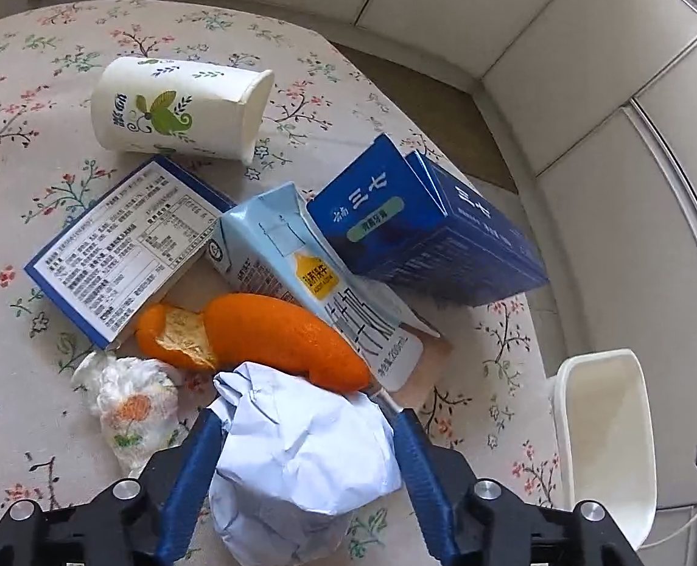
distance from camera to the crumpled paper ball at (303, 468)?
0.097 m, roughly.

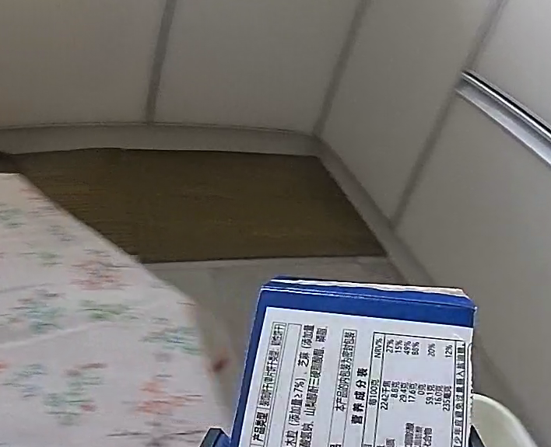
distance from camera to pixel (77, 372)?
0.288 m, roughly.

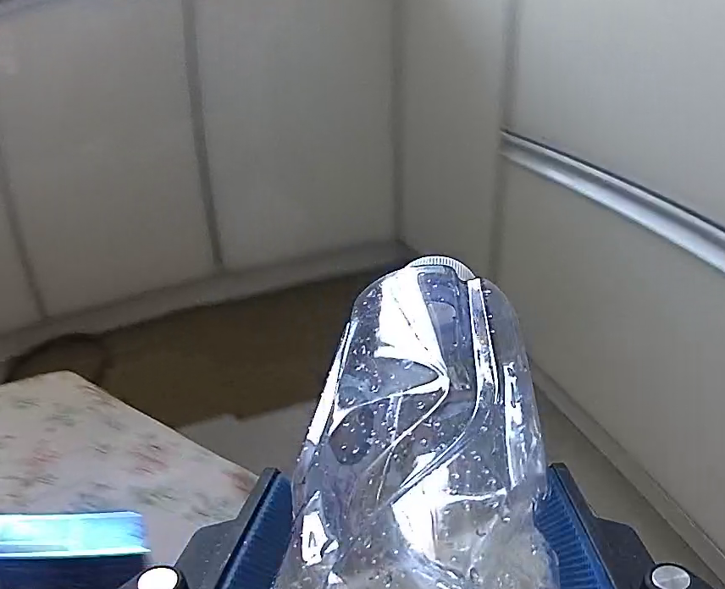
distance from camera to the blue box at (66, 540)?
0.252 m, roughly.

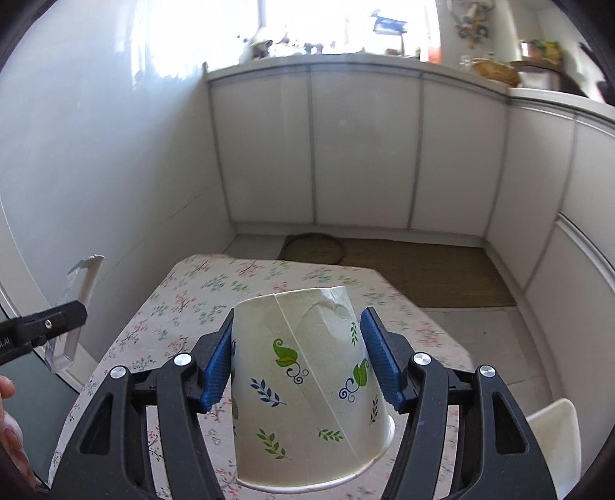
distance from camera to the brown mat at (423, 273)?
0.825 m, roughly.

